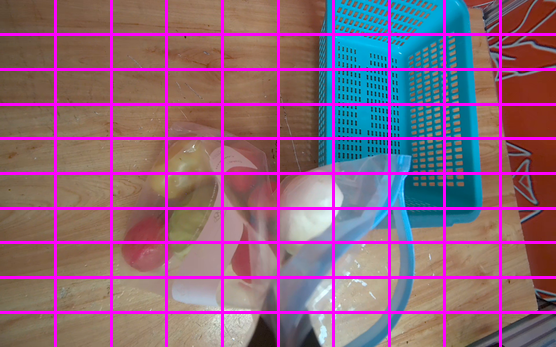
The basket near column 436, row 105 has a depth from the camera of 0.357 metres.
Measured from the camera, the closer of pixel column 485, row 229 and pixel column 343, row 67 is pixel column 343, row 67.
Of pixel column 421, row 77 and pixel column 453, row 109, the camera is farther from pixel column 421, row 77.
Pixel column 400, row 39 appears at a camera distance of 0.388 metres.
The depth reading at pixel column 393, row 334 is 0.361 metres.
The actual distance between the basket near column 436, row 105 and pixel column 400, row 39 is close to 0.143 metres.
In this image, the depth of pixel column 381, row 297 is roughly 0.361 metres.
